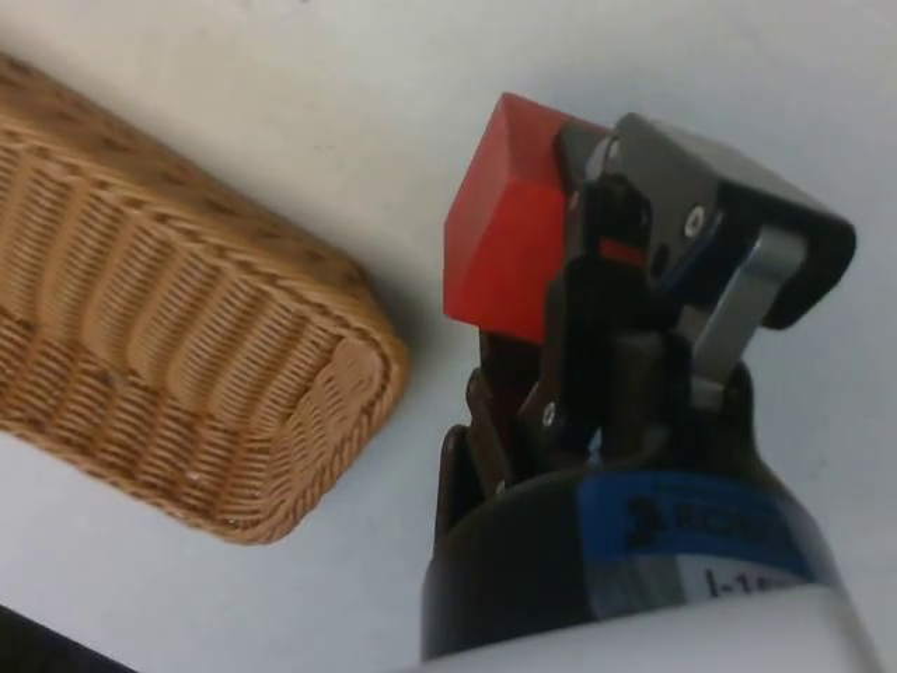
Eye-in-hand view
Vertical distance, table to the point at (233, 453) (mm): 24
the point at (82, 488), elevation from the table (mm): 0
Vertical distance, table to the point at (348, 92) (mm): 0
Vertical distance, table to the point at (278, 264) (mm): 59
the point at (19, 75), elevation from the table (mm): 17
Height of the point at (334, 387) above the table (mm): 29
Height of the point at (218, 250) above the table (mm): 61
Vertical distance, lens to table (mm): 340
